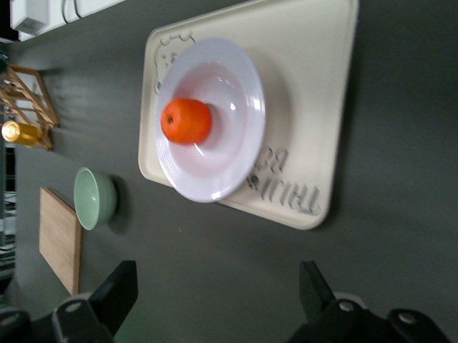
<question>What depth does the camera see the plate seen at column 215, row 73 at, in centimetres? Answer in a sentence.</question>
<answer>The camera is separated from the plate seen at column 215, row 73 by 40.4 cm.</answer>
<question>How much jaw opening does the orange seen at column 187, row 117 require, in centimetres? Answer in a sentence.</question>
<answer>A gripper closing on the orange seen at column 187, row 117 needs an opening of about 7.3 cm.</answer>
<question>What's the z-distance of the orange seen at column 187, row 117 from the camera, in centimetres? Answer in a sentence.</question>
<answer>The estimated depth of the orange seen at column 187, row 117 from the camera is 38.0 cm.</answer>
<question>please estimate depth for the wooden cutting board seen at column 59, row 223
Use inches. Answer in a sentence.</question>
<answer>The wooden cutting board seen at column 59, row 223 appears at a camera distance of 33.5 in.</answer>
